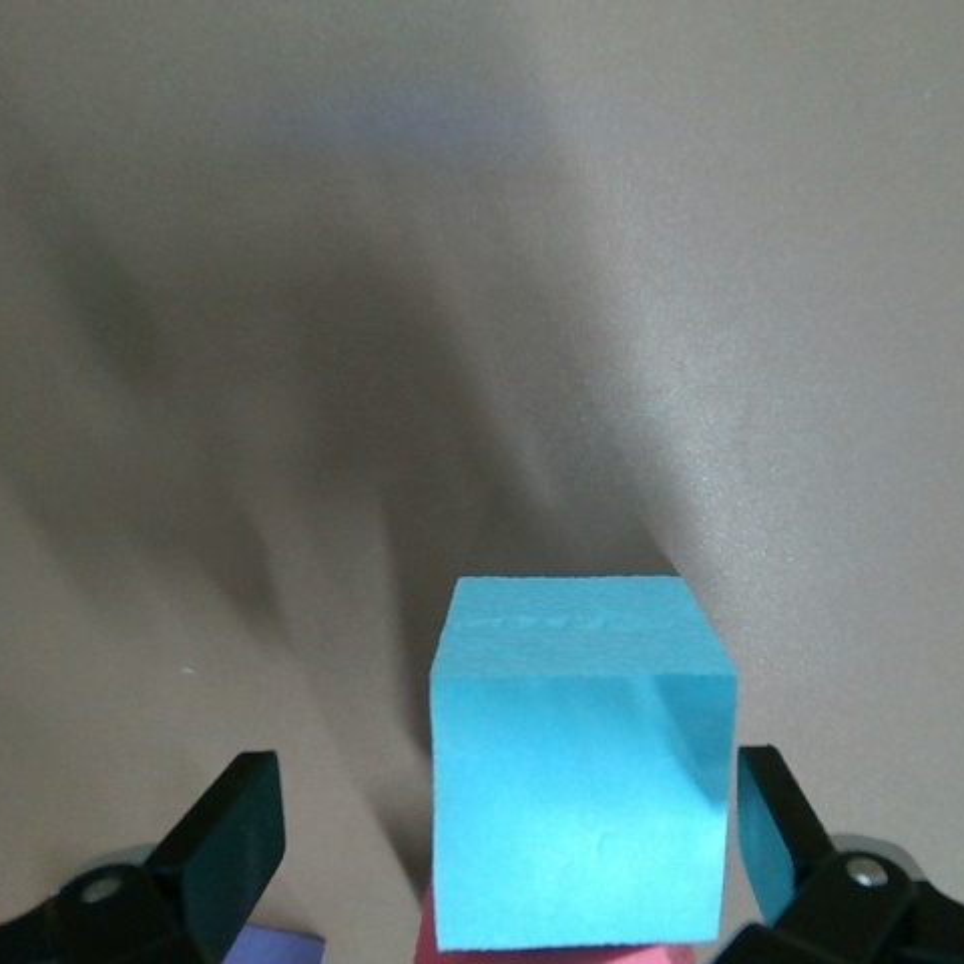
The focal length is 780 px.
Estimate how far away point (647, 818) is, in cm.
15.3
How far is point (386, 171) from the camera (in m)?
0.178
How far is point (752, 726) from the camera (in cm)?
21.1
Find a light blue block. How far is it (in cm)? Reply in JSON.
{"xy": [583, 693], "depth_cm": 14.8}
